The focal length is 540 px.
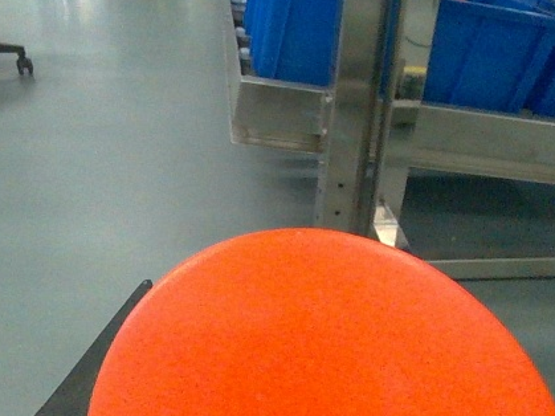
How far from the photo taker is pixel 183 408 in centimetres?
6.8

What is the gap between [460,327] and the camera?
0.245 ft

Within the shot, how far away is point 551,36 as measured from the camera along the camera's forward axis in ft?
2.73

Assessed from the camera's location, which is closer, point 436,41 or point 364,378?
point 364,378

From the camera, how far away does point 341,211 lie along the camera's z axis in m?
0.84

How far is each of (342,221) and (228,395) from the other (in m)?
0.79

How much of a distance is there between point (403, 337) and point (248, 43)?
38.42 inches

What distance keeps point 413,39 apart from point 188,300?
0.64 m

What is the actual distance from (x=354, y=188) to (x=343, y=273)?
75.3 cm

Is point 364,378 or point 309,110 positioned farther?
point 309,110

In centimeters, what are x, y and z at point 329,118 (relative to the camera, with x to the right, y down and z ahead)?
(7.2, -13.0, 76.9)

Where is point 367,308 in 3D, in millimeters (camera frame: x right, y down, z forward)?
(12, 13, 74)

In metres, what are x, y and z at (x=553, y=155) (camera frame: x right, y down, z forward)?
(0.450, -0.087, 0.908)

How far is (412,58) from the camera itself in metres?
0.66

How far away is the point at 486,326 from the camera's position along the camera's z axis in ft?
0.25

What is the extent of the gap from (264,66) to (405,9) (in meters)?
0.26

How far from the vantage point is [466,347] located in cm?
7.3

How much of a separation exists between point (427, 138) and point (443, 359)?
0.83m

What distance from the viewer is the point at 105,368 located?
7.3 centimetres

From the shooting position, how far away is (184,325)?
0.240ft
